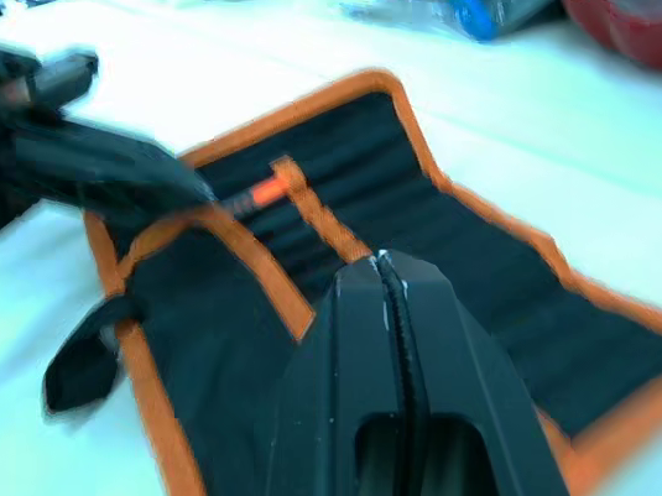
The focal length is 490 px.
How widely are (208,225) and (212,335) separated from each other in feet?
0.171

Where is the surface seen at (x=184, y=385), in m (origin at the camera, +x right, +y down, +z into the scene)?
(-0.048, 0.045, 0.159)

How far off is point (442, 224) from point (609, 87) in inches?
6.97

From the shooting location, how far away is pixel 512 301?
6.69 inches

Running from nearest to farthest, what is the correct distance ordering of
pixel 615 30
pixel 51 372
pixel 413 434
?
pixel 413 434 < pixel 51 372 < pixel 615 30

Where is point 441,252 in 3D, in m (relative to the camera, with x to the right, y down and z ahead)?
(0.044, 0.002, 0.194)

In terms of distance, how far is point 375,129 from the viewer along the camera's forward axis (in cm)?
23.6

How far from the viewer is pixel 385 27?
42.2 cm

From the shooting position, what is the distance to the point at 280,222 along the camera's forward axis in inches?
8.30

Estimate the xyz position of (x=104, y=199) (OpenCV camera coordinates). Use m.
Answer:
(-0.077, -0.017, 0.164)

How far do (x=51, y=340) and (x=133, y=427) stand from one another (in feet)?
0.192

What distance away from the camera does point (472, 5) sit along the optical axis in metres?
0.377

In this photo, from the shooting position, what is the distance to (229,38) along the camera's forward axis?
439 mm

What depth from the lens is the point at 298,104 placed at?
22.7cm

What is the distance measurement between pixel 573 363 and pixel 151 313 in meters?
0.146

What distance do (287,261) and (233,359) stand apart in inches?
1.92

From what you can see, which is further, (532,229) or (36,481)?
(532,229)

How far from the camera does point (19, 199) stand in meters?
0.167

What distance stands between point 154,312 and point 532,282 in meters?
0.140

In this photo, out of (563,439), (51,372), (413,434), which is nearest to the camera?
(413,434)

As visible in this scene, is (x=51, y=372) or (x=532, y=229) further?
(x=532, y=229)

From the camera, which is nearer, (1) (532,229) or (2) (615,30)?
(1) (532,229)

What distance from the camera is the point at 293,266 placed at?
195mm
